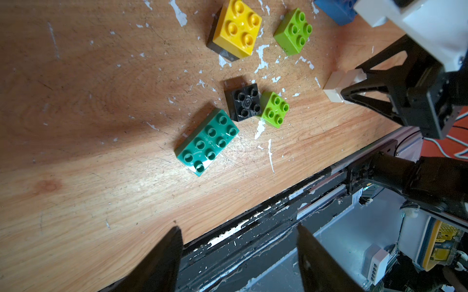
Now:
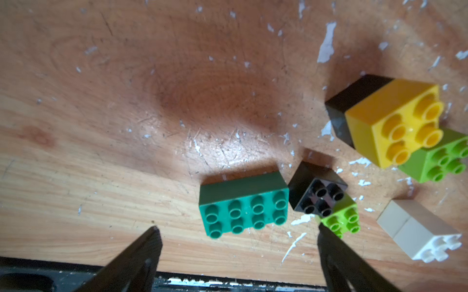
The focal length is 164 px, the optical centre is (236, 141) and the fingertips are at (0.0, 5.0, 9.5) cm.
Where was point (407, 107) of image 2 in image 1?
[228, 14]
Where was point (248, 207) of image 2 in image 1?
[207, 137]
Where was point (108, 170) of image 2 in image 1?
[107, 181]
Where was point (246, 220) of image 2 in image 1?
[213, 147]
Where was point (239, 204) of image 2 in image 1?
[200, 139]
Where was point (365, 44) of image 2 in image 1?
out of view
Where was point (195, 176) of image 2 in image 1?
[166, 147]
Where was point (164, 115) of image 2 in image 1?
[116, 118]
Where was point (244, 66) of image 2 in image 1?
[141, 56]
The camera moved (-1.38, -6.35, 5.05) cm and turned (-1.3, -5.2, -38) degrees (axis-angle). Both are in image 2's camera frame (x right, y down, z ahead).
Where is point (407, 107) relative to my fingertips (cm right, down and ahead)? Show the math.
Match in image 1: (228, 14)
Lens distortion: small, but non-square pixels can throw off triangulation
Estimated depth ≈ 7.7 cm
Right of the camera = (x - centre x) · depth / focal length = (407 - 236) · 7.7 / 164 = 8.0 cm
Down from the camera = (y - centre y) · depth / focal length = (107 - 141) · 7.7 / 164 = -1.6 cm
From the fingertips = (right, down, depth) - fingertips = (8.0, -1.6, 7.7) - (0.0, 5.0, 9.5) = (8.0, -6.6, -1.8) cm
Between the fingers? no
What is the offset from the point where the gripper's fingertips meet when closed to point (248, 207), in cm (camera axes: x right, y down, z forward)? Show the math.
Match in image 1: (207, 137)
Lens distortion: small
Corrected for the turn = (207, 137) rotated by (1.3, 5.2, 38) degrees = (231, 121)
Disparity in y = 121 - 207 = -86 px
Pixels from centre = 121 - 141 = -20 px
Depth = (focal length · move down - pixels from centre · move ahead) / disparity = (164 · (-6.35) - (-20) · 5.05) / (-86) = (-1041.4 - (-101)) / (-86) = -940.4 / (-86) = 10.9 cm
Right of the camera ≈ 0.8 cm
Down from the camera ≈ 4.1 cm
From the fingertips = (right, down, depth) - fingertips = (0.8, 4.1, 10.9) - (0.0, 5.0, 9.5) = (0.8, -0.9, 1.4) cm
Between the fingers? no
